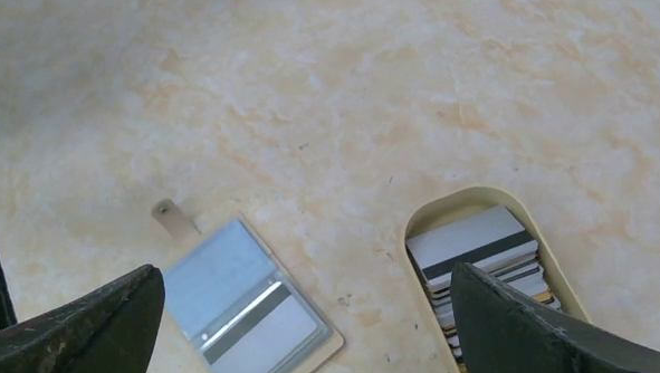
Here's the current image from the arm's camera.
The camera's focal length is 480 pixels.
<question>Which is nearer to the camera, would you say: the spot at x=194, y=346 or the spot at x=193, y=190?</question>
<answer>The spot at x=194, y=346 is nearer the lens.</answer>
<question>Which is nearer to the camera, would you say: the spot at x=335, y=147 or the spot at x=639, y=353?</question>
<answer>The spot at x=639, y=353 is nearer the lens.</answer>
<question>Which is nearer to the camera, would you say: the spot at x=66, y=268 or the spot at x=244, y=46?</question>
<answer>The spot at x=66, y=268 is nearer the lens.</answer>
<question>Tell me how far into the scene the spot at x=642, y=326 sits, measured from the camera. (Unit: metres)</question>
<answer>Somewhere near 0.365 m.</answer>
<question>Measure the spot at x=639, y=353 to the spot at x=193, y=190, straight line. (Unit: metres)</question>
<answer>It comes to 0.425 m.</answer>
